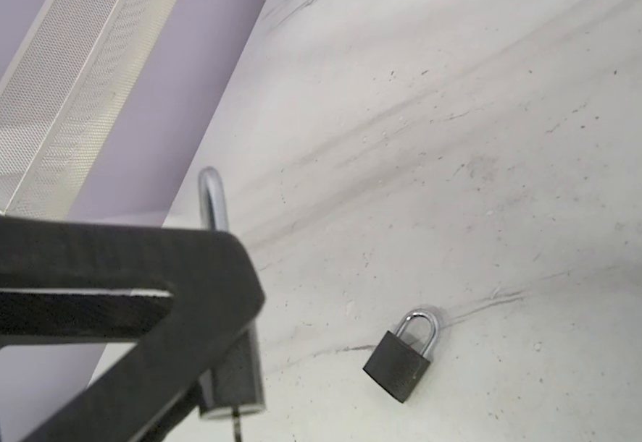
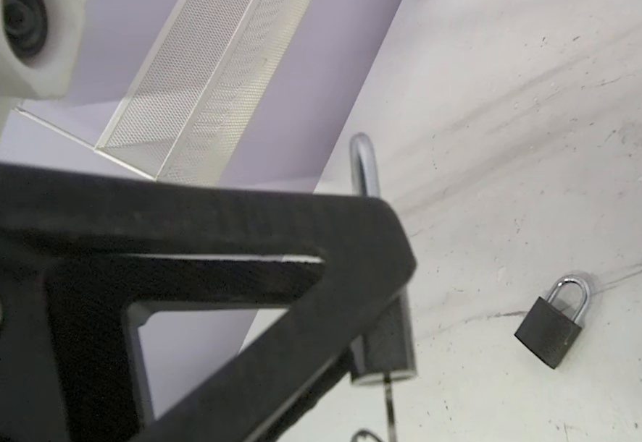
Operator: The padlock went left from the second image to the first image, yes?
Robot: Yes.
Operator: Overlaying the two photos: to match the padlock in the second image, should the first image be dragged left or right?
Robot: Right.
